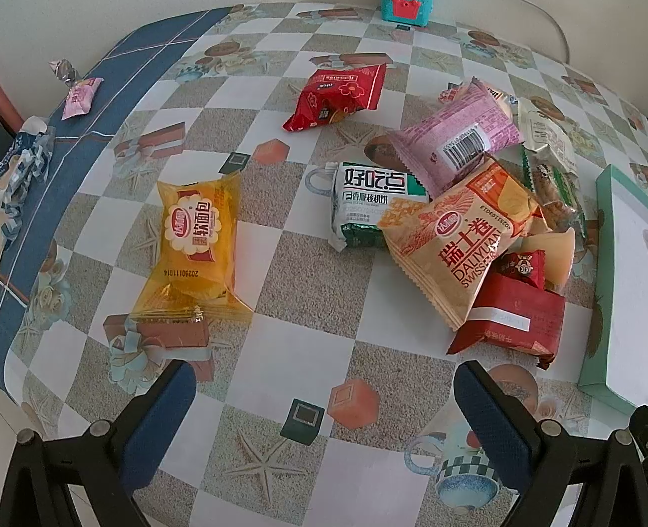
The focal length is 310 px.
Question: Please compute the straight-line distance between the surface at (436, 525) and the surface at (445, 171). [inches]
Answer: They're about 9 inches apart.

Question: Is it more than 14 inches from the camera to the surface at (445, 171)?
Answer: no

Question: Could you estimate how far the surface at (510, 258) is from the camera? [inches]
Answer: Estimated at 7 inches.

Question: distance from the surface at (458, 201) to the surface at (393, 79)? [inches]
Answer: 8 inches or so.

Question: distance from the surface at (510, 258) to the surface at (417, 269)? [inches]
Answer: Straight line: 3 inches.

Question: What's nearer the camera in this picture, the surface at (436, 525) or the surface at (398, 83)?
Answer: The surface at (436, 525) is closer to the camera.

